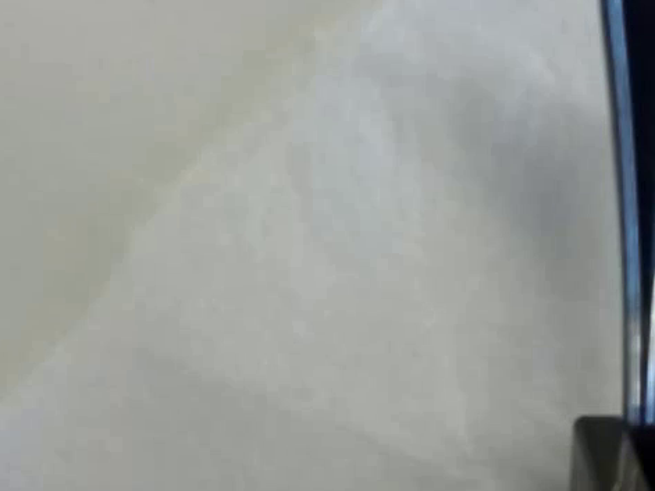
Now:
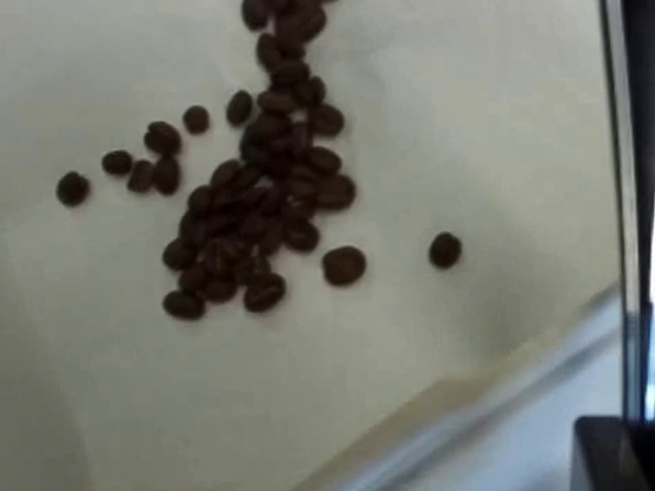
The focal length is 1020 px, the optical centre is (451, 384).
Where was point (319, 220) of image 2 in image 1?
out of view
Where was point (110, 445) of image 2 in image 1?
out of view
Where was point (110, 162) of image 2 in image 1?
out of view
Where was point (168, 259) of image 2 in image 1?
out of view
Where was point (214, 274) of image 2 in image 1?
out of view
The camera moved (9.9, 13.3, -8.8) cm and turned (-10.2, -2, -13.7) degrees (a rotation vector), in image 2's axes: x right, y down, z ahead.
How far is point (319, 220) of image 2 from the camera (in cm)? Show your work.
In image 1: out of view, so can't triangulate
Estimated depth ≈ 27.3 cm
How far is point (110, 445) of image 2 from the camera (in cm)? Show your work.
In image 1: out of view, so can't triangulate
Estimated depth ≈ 29.3 cm
